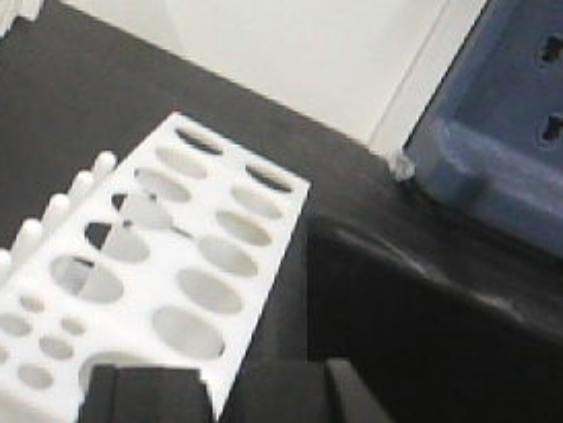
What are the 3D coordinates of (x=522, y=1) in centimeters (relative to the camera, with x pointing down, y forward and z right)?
(-16.2, 79.4, 18.5)

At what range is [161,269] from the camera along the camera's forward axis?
320 mm

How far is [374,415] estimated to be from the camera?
102mm

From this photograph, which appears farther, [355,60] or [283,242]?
[355,60]

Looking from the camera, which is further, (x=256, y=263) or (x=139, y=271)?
(x=256, y=263)

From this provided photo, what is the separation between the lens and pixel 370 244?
685mm

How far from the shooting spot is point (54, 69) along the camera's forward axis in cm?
69.3

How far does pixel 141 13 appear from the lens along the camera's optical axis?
832mm

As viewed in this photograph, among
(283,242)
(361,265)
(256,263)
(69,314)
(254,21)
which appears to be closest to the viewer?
(69,314)

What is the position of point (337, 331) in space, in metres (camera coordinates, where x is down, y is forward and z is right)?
(0.081, 0.696, 0.037)

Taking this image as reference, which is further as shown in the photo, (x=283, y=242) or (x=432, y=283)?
(x=432, y=283)

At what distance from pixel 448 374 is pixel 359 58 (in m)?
0.278

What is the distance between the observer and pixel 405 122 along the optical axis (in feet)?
2.789

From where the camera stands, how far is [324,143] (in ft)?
2.689

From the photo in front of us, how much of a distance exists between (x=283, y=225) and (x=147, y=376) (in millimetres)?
283

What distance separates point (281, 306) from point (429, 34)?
36.2cm

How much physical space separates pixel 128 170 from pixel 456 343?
38.4 centimetres

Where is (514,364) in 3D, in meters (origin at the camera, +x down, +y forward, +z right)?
(0.102, 0.703, 0.155)

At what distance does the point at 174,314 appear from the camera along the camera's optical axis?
302 mm

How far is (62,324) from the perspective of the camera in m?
0.273

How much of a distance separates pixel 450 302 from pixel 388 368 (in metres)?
0.063

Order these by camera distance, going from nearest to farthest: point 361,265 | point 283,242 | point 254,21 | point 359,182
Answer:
point 283,242 < point 361,265 < point 359,182 < point 254,21

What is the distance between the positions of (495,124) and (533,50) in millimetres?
66
